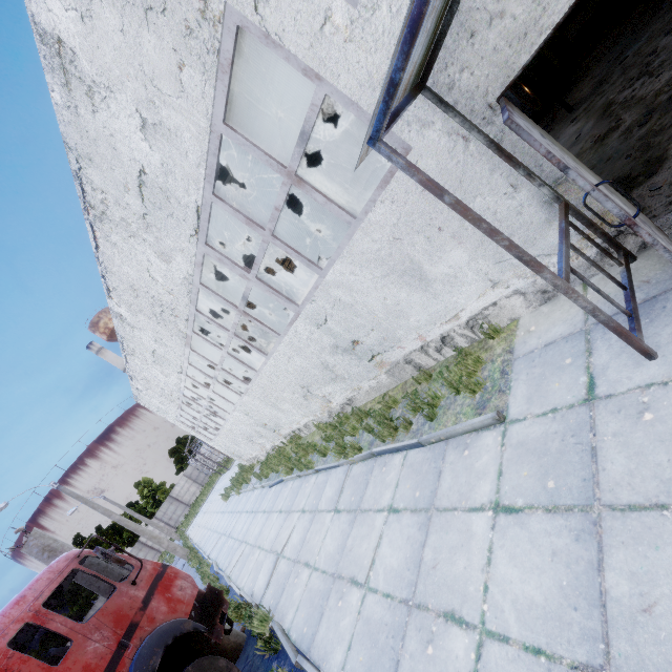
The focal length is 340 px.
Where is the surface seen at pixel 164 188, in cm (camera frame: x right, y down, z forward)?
(-305, -262, 597)

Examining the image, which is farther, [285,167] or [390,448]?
[390,448]

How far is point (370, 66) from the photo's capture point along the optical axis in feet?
11.4

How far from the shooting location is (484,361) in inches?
198

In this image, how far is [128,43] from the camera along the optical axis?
4.30m

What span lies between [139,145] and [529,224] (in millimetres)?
5974

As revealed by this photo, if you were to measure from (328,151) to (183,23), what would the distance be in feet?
66.0

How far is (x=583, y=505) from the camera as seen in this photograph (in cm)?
270

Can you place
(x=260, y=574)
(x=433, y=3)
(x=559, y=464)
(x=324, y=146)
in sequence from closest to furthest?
(x=433, y=3), (x=559, y=464), (x=260, y=574), (x=324, y=146)

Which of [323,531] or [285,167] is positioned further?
[323,531]

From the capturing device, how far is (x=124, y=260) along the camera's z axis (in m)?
8.41

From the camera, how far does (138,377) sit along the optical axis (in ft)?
52.6

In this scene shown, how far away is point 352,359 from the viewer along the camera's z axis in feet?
24.9

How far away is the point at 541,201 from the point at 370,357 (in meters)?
4.31

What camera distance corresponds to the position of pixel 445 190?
2590 mm

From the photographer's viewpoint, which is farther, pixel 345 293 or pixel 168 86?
pixel 345 293

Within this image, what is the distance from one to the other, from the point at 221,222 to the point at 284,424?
7.94 m

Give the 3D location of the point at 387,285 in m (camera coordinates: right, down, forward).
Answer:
(0.86, -0.84, 5.54)

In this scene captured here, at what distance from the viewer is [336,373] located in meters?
8.30

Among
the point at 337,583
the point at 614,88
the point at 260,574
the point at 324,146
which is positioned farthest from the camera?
the point at 324,146

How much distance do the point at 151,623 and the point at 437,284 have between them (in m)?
6.67

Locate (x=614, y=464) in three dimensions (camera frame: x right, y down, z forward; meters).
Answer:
(2.22, 1.02, 2.67)

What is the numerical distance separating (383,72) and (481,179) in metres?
1.53
